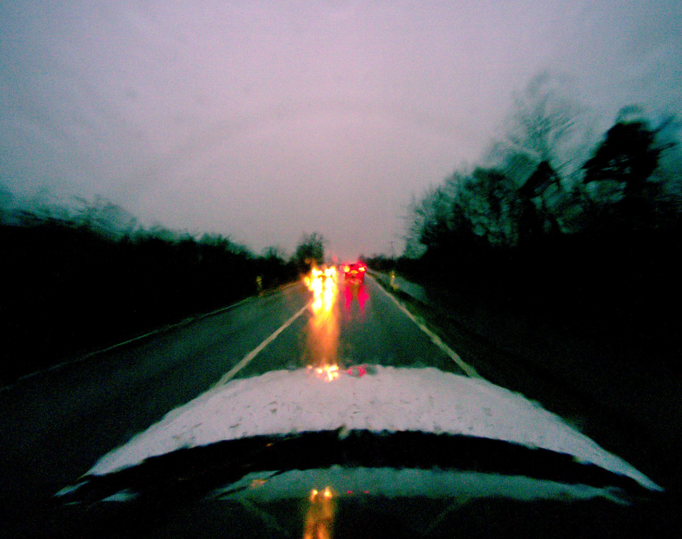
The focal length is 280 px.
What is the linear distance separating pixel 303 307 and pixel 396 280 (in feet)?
28.6

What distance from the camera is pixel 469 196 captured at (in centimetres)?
2297

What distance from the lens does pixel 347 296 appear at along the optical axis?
68.8ft

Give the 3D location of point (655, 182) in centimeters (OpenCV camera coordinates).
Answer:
(3060, -829, 2538)

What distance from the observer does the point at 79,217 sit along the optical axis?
20021 millimetres

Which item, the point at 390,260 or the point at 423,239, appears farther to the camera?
the point at 390,260

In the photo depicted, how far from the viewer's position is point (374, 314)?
324 inches

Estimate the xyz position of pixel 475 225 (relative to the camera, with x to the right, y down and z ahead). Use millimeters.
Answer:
(10537, -3357, 20945)

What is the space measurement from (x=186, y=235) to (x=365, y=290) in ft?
98.6

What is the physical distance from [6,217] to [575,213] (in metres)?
30.4

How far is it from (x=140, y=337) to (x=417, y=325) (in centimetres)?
669

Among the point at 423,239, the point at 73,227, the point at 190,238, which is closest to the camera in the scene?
the point at 73,227

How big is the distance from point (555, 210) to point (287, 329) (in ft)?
57.9

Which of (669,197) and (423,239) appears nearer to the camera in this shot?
(669,197)

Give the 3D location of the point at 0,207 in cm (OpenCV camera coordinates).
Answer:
(-1900, -345, 1608)

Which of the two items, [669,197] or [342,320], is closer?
[342,320]

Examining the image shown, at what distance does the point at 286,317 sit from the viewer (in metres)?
7.74

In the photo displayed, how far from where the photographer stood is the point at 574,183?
46.4ft

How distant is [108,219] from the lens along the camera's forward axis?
2619 centimetres

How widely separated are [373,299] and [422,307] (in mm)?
2156

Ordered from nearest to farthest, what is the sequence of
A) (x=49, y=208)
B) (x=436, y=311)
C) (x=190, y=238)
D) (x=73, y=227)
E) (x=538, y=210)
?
(x=436, y=311) < (x=538, y=210) < (x=49, y=208) < (x=73, y=227) < (x=190, y=238)

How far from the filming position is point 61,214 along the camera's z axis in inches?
854

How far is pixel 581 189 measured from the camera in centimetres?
1478
